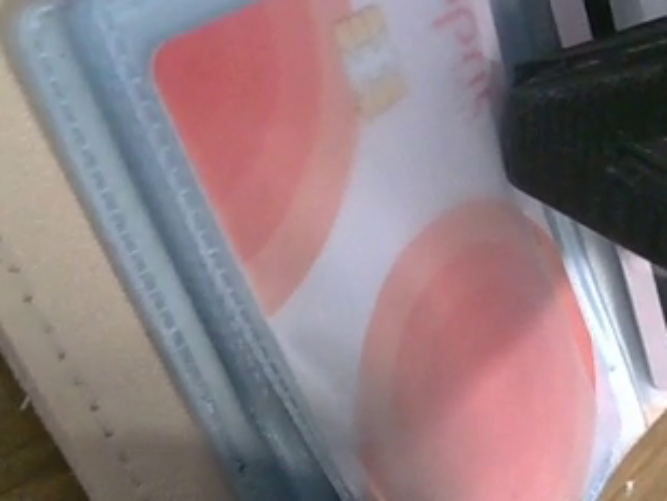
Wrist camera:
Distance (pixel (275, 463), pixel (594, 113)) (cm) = 6
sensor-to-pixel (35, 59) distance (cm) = 8
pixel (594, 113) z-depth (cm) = 10
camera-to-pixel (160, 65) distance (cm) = 8
